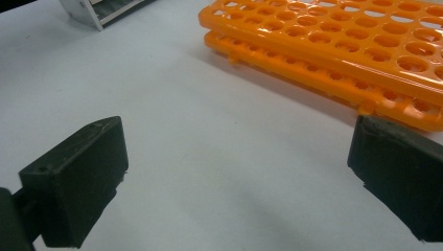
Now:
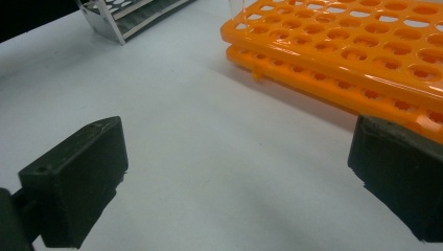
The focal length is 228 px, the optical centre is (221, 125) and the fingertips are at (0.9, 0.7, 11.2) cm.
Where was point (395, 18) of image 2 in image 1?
[382, 13]
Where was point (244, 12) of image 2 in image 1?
[221, 0]
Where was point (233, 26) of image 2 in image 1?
[211, 12]
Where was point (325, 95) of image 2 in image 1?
[299, 79]
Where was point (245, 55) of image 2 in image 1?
[222, 41]
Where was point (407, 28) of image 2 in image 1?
[394, 23]
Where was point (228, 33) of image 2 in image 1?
[207, 19]
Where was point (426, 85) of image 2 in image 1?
[418, 76]
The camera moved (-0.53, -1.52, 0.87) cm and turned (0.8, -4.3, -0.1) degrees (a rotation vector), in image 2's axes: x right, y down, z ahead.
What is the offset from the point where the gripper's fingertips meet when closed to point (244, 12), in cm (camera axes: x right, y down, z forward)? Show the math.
In image 1: (221, 0)
Lens distortion: small
Without the rotation = (221, 0) rotated by (-0.8, 4.3, 0.1) degrees = (238, 4)
Disparity in y = 4 - 12 = -8 px, too small to triangulate
Depth by eye ≈ 22.5 cm
Right of the camera = (x - centre x) · depth / focal length = (244 - 221) · 22.5 / 228 = 2.3 cm
Down from the camera = (y - centre y) · depth / focal length = (12 - 125) · 22.5 / 228 = -11.2 cm
From the fingertips = (right, down, depth) - fingertips = (2.3, -11.2, 22.5) - (0.9, 0.7, 11.2) = (1.4, -11.9, 11.3) cm
Would the fingertips close on that exact spot? no
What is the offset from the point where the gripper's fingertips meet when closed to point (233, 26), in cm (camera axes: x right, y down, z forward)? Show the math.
In image 1: (211, 12)
Lens distortion: small, but the parallax is too slight for a reliable depth
Depth by eye ≈ 23.3 cm
Right of the camera = (x - centre x) · depth / focal length = (233 - 221) · 23.3 / 228 = 1.2 cm
Down from the camera = (y - centre y) · depth / focal length = (26 - 125) · 23.3 / 228 = -10.1 cm
From the fingertips = (right, down, depth) - fingertips = (1.2, -10.1, 23.3) - (0.9, 0.7, 11.2) = (0.3, -10.8, 12.1) cm
Would the fingertips close on that exact spot? no
